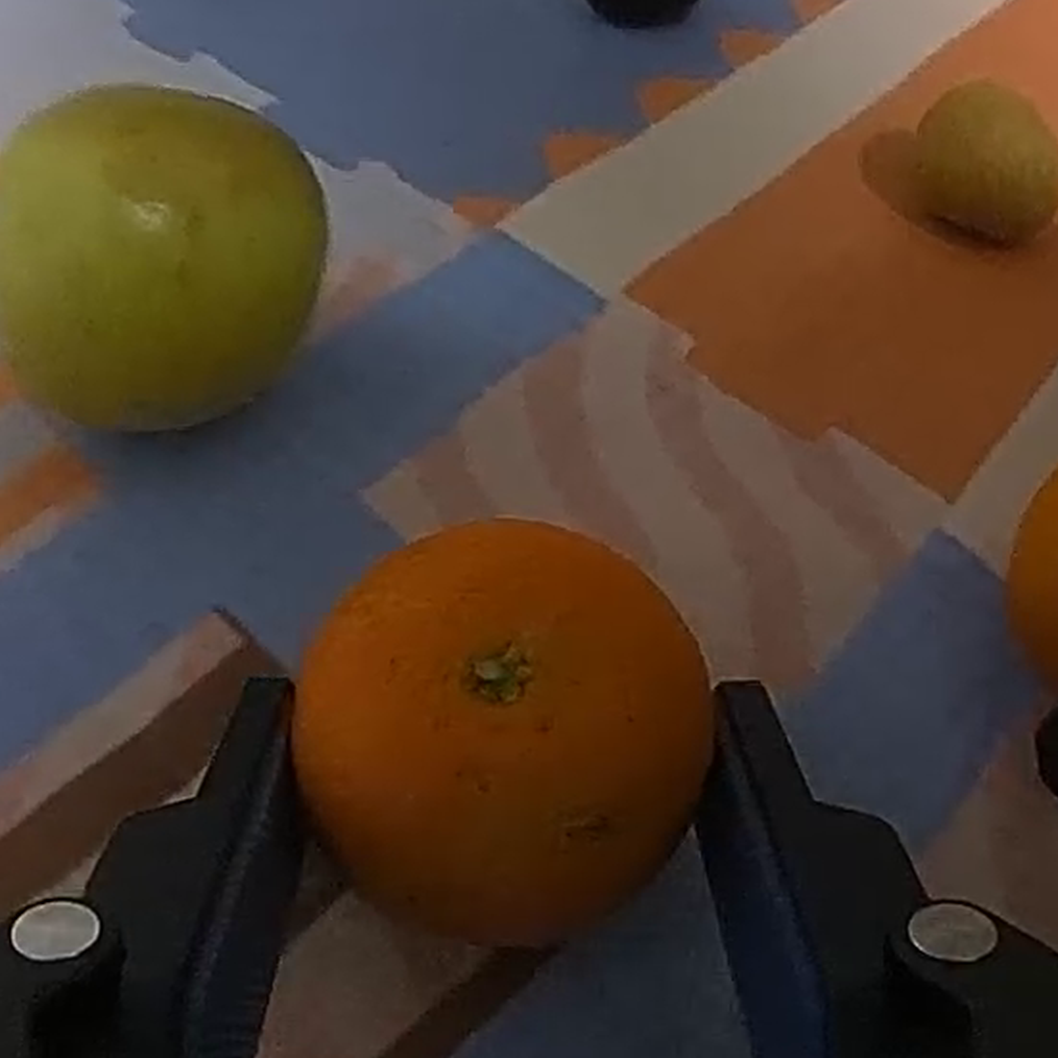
[INFO] the orange at <498, 715> - width: 0.039 m.
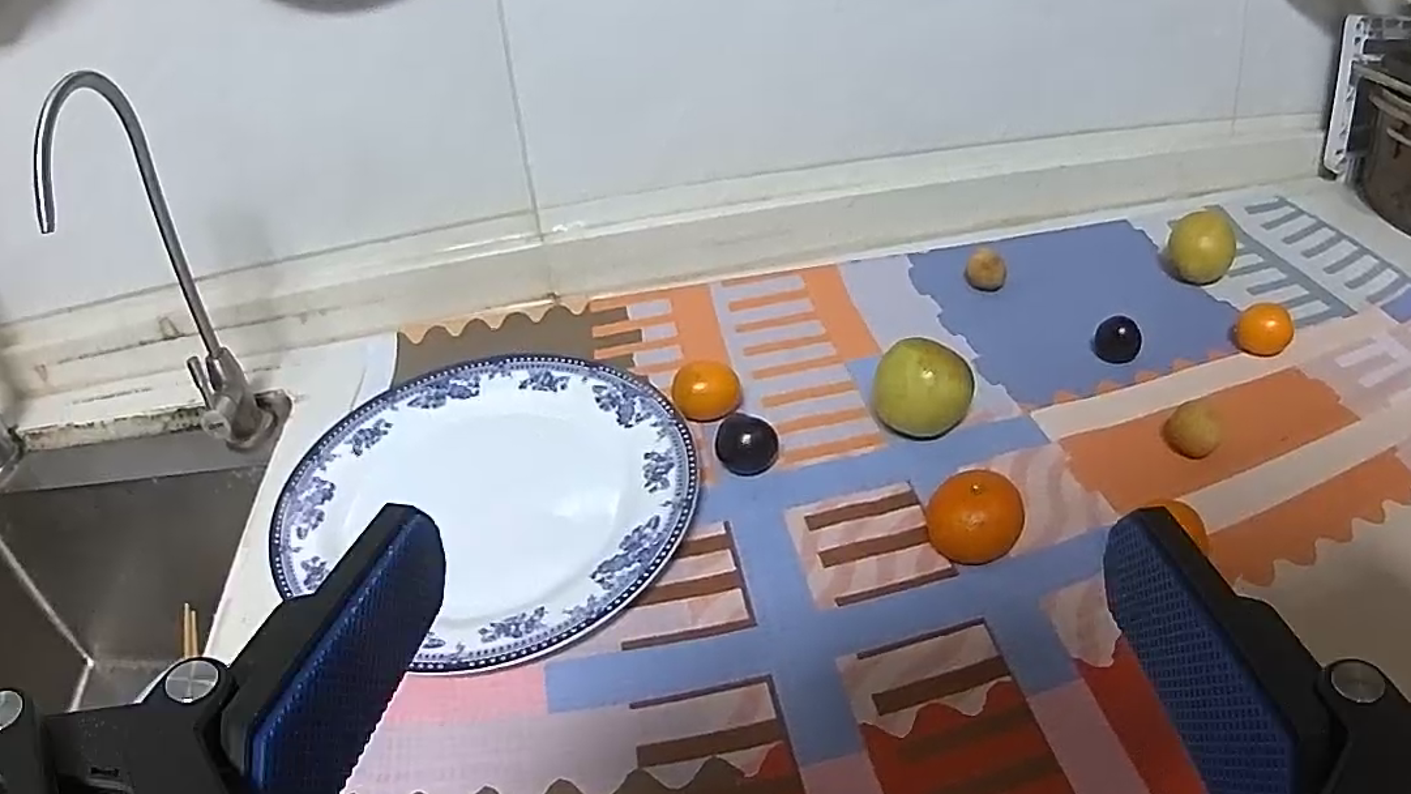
[INFO] the big yellow-green fruit at <924, 384> - width: 0.048 m.
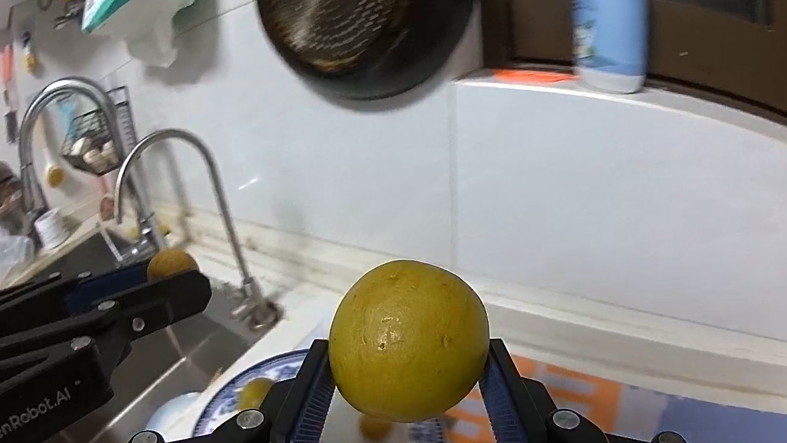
[INFO] the yellow fruit at <409, 332> - width: 0.046 m.
